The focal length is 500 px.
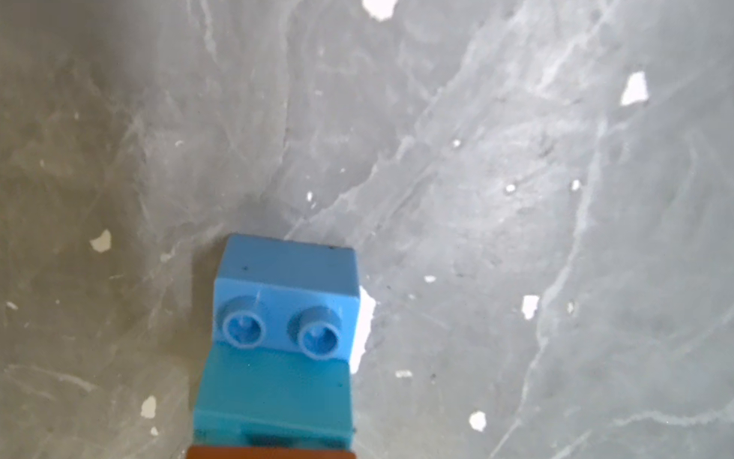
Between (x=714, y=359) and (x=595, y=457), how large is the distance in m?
0.039

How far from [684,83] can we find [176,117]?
0.103m

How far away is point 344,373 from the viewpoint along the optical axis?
110 millimetres

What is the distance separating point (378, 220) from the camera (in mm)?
121

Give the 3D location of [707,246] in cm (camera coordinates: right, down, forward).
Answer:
(7.2, 0.3, 13.1)

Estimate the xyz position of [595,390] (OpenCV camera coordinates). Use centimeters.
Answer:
(5.7, 3.9, 14.8)

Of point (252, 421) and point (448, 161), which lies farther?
point (448, 161)

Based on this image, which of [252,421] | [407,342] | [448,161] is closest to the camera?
[252,421]

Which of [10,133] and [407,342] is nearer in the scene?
[10,133]

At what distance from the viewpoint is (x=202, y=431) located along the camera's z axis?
0.095 metres

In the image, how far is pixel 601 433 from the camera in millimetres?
155

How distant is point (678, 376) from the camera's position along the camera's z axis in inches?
5.81

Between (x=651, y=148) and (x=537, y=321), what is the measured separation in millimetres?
44

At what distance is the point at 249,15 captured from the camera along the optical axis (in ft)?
0.324

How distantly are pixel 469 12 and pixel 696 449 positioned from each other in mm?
130

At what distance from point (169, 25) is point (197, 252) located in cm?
5.1

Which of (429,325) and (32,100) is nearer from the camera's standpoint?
(32,100)

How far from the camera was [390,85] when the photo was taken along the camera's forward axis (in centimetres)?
10.8

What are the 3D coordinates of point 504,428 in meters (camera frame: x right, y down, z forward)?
(0.036, 0.052, 0.153)

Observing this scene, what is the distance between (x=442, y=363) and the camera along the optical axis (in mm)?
141

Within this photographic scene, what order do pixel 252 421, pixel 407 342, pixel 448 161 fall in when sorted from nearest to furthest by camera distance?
pixel 252 421, pixel 448 161, pixel 407 342

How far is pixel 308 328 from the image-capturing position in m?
0.106

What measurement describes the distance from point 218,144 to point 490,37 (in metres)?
0.059
